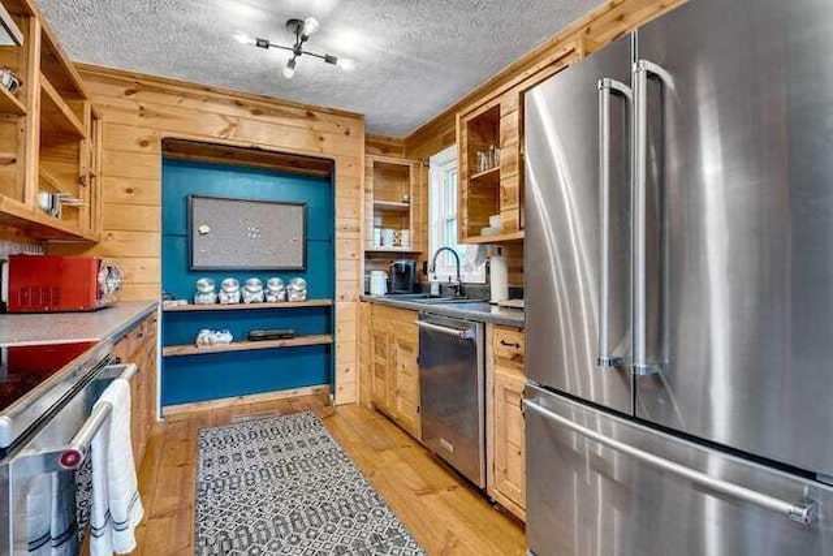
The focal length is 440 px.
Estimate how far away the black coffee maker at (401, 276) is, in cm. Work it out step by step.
Endpoints: (402, 258), (402, 293)
Real size ≈ 30.7 cm
Size in pixels = 293 − 258 = 35 px
Depth = focal length × real size ÷ size in pixels = 440 × 30.7 ÷ 35 = 385.9 cm
